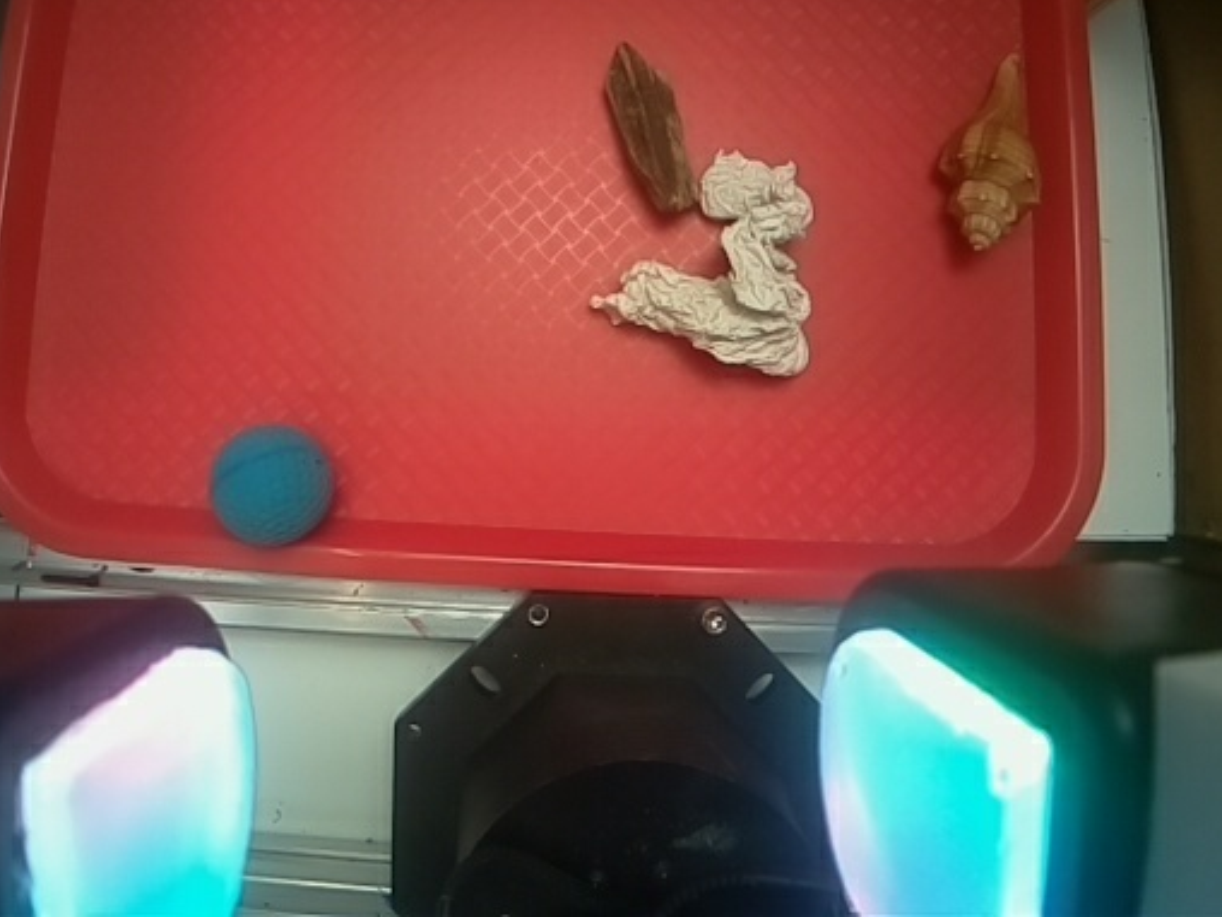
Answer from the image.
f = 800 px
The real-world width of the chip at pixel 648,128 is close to 2 cm.
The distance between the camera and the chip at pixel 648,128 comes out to 29 cm.
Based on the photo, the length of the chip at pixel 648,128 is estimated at 7 cm.
